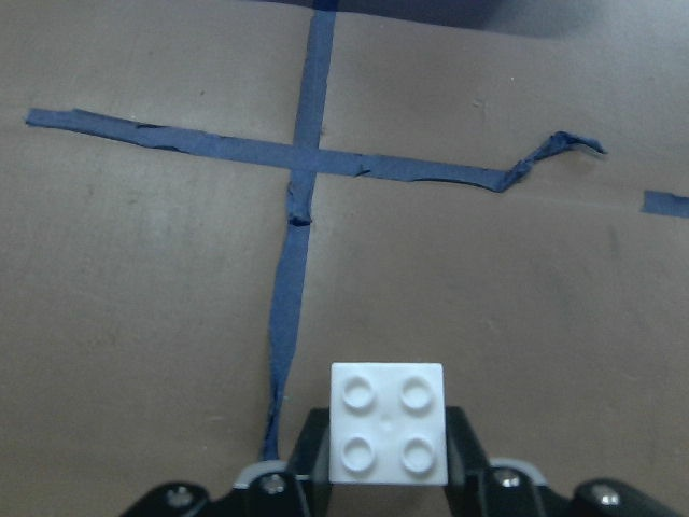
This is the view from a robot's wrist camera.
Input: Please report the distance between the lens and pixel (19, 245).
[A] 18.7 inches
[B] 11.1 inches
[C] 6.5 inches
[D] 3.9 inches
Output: [C] 6.5 inches
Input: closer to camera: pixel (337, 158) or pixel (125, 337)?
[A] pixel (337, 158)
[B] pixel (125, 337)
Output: [B] pixel (125, 337)
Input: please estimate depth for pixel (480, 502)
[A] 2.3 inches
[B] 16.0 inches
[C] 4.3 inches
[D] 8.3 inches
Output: [C] 4.3 inches
